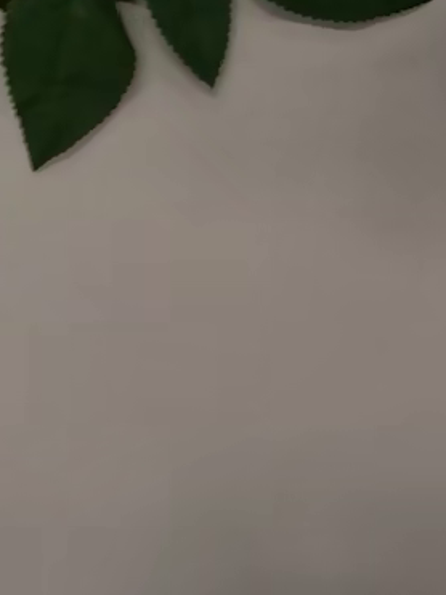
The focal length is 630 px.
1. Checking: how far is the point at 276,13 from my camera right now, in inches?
8.6 in.
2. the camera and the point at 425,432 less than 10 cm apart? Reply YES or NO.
NO.
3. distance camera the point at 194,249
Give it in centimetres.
23.0 cm.
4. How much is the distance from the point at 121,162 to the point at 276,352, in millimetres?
89 mm.
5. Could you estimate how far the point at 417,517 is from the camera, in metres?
0.243 m.
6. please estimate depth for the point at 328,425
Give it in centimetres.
23.8 cm.
